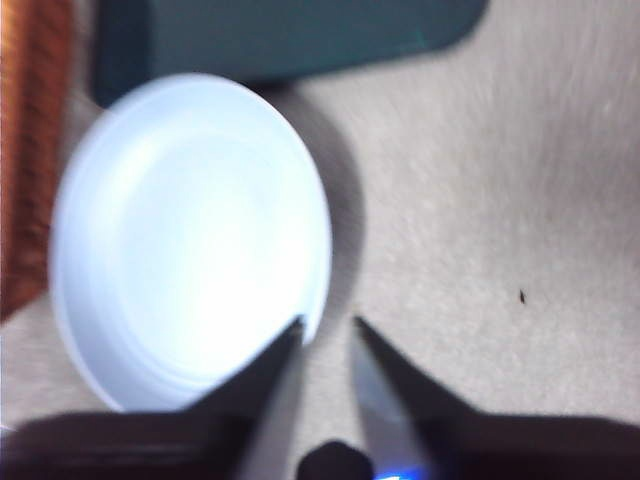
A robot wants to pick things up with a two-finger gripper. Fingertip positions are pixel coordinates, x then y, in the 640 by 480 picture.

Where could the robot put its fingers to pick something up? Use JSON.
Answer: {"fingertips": [[116, 107], [139, 180]]}

